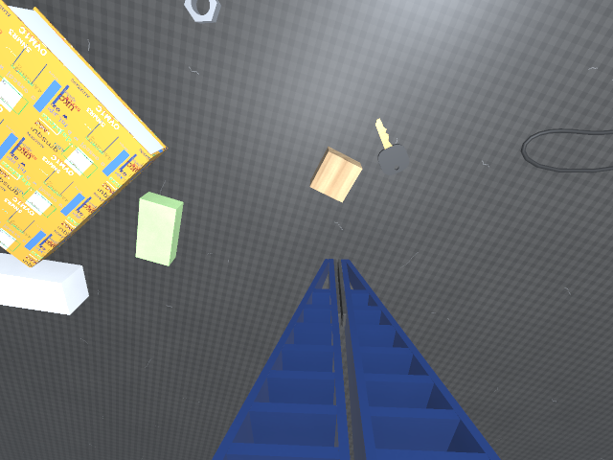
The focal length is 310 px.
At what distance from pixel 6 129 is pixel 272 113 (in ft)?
0.653

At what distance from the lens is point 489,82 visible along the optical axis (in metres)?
0.228

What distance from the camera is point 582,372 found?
36.4 centimetres

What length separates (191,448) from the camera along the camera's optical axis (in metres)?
0.480

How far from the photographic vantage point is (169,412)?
43.9cm

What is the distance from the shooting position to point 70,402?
0.437m

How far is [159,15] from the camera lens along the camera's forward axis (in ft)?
0.713

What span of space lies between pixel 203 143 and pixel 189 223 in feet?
0.262

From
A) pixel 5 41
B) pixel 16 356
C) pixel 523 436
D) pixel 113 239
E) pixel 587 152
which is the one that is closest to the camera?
pixel 5 41

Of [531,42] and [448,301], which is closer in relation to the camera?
[531,42]

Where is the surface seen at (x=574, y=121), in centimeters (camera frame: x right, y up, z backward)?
(20.5, 8.3, -23.8)

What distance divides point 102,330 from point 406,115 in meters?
0.401

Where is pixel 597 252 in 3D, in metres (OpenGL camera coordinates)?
(0.271, -0.021, -0.290)

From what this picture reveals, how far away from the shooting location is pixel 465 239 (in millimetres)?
289

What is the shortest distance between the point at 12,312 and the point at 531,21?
1.860ft

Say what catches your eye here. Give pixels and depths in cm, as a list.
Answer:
- key (391,153): 25.2 cm
- block (335,174): 24.8 cm
- nut (208,16): 20.8 cm
- book (58,138): 23.4 cm

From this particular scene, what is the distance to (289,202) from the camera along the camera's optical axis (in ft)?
0.917

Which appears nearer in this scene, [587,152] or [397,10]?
[397,10]
